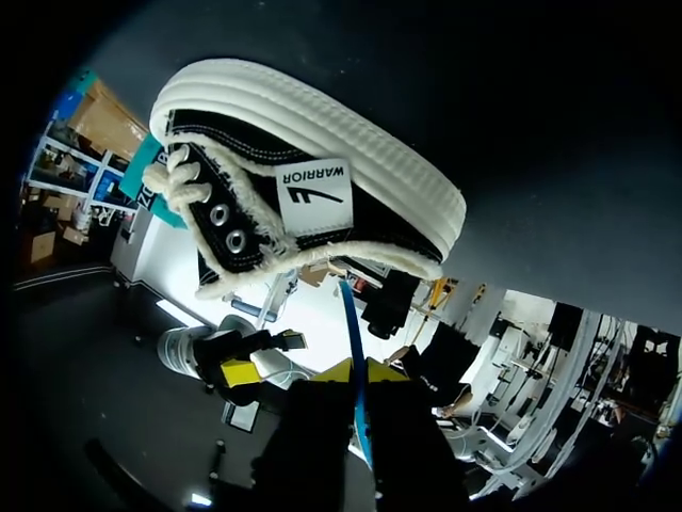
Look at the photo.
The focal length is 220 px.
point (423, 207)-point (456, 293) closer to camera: Point (423, 207)
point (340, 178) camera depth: 10.1 cm
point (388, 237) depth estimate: 11.3 cm
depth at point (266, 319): 161.2 cm
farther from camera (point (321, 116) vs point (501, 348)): Point (501, 348)
